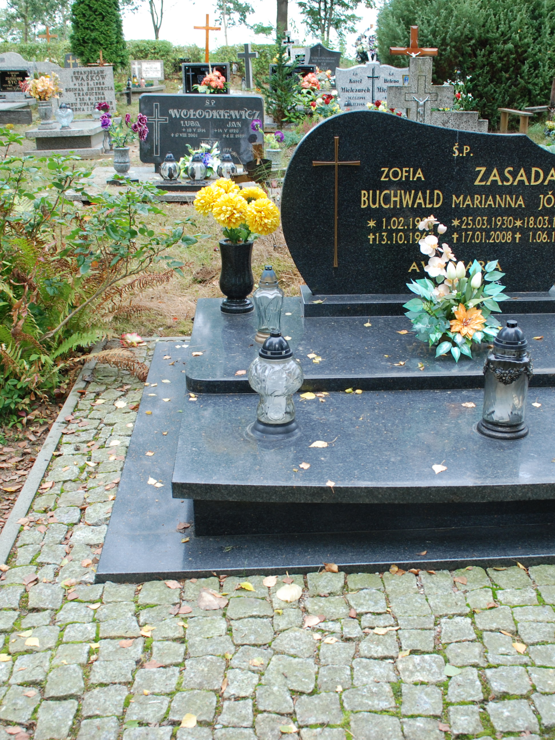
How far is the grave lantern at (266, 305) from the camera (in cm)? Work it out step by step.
Edges: (264, 266), (268, 336)
Real span ≈ 28.1 cm
Span in pixels = √((268 - 264)² + (336 - 266)²) = 70 px
Focal length ≈ 830 px
Distance from the camera = focal length · real span / span in pixels = 830 · 28.1 / 70 = 333.2 cm
